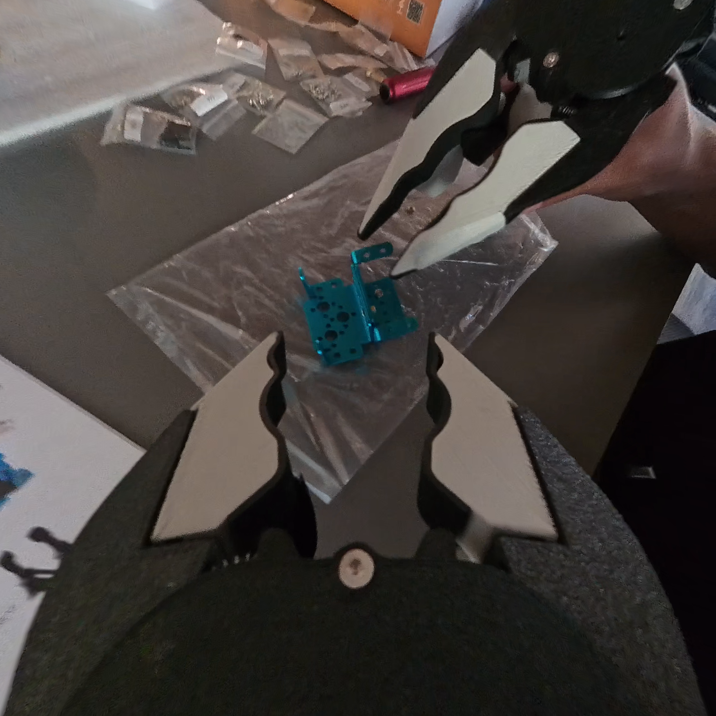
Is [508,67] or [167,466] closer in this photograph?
[167,466]

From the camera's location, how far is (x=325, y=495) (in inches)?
6.60

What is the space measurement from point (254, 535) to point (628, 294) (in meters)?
0.351

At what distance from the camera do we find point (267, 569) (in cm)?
5.1

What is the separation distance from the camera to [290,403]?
18.3 cm

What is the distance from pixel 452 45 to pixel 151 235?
0.663 ft

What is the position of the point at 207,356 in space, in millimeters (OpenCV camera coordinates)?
(-87, 0, 184)

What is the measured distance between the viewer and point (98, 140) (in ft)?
0.751

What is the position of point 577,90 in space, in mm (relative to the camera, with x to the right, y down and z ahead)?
(94, -114, 137)

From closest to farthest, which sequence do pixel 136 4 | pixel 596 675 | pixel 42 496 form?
pixel 596 675 → pixel 42 496 → pixel 136 4

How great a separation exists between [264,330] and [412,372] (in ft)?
0.322

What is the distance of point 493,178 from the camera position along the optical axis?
6.07 inches

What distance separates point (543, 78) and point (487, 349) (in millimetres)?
146

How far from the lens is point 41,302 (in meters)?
0.178

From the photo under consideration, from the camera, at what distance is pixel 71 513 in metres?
0.143

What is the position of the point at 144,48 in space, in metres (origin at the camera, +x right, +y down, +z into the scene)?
(-0.176, -0.255, 0.269)

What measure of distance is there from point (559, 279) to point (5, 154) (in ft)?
1.342

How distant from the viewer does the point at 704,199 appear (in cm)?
23.0

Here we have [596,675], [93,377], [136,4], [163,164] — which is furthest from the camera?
[136,4]

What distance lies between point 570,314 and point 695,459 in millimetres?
123

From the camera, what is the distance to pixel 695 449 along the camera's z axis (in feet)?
0.620

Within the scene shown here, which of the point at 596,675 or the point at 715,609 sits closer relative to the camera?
the point at 596,675

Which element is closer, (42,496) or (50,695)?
(50,695)
